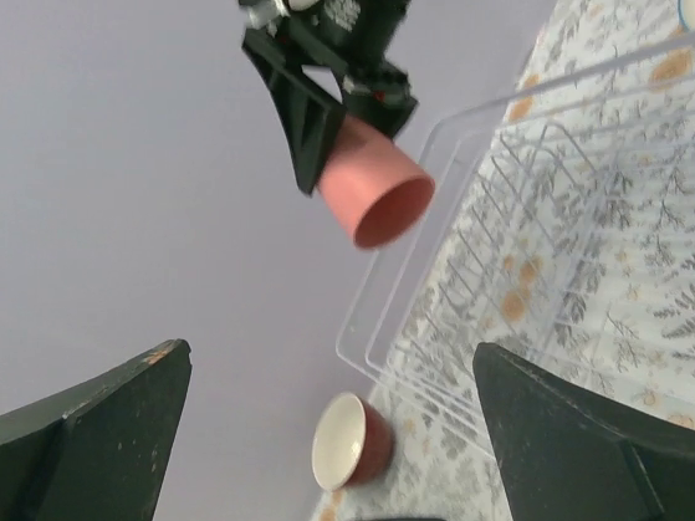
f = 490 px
### The smooth pink cup @ (x=377, y=192), relative to the gripper: left side or right side?
right

### how far is the smooth pink cup @ (x=377, y=192) in front of gripper along the direction its pointing
192 mm

